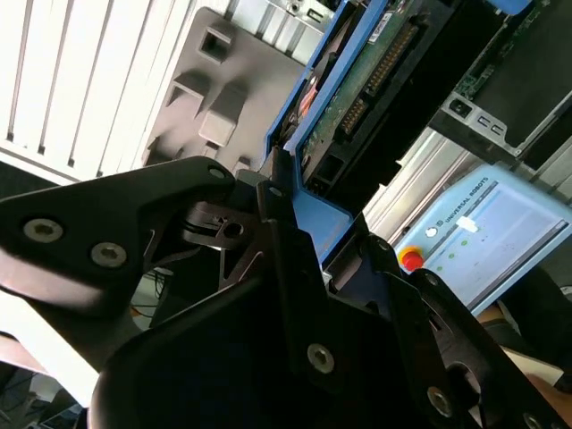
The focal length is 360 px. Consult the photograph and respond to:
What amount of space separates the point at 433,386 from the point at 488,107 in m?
0.41

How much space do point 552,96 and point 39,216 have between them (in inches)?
14.93

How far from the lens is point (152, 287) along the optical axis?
1.50 meters

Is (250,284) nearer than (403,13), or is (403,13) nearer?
(250,284)

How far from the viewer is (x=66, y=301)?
0.218 ft

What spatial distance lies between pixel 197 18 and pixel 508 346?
0.88 m

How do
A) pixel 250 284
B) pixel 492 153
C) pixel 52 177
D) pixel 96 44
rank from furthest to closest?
pixel 52 177 → pixel 96 44 → pixel 492 153 → pixel 250 284

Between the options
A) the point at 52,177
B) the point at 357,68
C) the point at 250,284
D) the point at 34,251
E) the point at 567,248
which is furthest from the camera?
the point at 567,248

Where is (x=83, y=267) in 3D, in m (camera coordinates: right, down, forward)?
(-0.038, 0.010, 0.066)

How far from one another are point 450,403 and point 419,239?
46.8cm

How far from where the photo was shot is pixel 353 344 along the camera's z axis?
3.21 inches

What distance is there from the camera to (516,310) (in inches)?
38.88

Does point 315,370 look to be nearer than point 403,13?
Yes

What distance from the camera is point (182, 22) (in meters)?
0.40

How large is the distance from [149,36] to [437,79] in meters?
0.39

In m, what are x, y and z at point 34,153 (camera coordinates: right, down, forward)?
(-0.346, -0.081, 0.484)

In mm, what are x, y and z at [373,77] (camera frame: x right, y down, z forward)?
(31, -47, 124)

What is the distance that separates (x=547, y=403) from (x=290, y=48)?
41.0 cm

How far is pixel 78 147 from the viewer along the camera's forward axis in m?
0.48

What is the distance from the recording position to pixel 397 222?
0.55m

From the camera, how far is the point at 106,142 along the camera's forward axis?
0.48 meters

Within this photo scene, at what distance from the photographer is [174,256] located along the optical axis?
105mm

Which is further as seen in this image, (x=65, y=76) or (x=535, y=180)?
(x=535, y=180)
